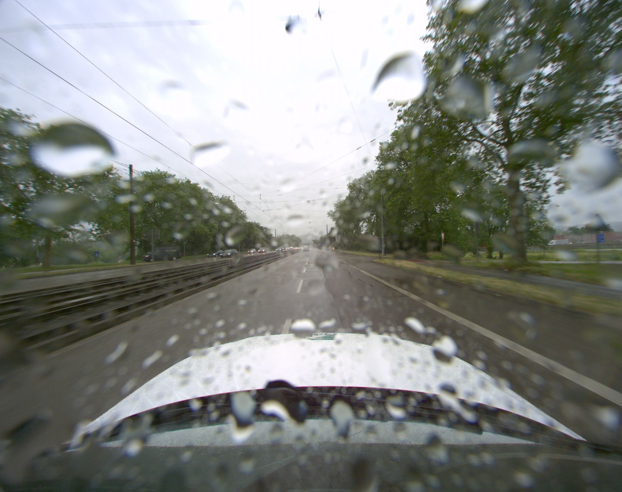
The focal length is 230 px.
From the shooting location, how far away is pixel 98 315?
5473 mm

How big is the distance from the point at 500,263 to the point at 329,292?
11.1m

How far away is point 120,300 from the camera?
752 cm

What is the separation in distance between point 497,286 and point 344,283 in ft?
16.1

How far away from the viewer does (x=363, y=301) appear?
6.46 m

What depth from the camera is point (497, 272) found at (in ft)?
37.2

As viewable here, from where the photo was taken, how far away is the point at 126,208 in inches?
1134

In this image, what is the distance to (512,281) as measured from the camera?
26.2ft

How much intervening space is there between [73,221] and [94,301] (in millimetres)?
25878

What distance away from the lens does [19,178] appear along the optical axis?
2023 cm

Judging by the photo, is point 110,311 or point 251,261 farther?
point 251,261

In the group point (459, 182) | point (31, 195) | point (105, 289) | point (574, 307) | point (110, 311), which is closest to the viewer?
point (574, 307)

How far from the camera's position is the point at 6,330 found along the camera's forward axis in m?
5.01

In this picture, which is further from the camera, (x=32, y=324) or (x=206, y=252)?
(x=206, y=252)

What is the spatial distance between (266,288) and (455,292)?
6305 mm

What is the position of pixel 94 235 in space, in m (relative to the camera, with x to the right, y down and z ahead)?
(-26.96, -1.09, 28.47)

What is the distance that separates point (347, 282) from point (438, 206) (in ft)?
91.6

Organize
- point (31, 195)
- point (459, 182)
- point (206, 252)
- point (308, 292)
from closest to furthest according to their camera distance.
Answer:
point (308, 292) → point (459, 182) → point (31, 195) → point (206, 252)

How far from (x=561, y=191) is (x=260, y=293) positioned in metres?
18.1

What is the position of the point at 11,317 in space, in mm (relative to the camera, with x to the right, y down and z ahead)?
(-7161, 1705, 5491)

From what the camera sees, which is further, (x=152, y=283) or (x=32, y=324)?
(x=152, y=283)

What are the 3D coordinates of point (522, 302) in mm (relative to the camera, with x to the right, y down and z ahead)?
(5250, 1452, 5890)

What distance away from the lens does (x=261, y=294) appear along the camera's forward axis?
736 cm
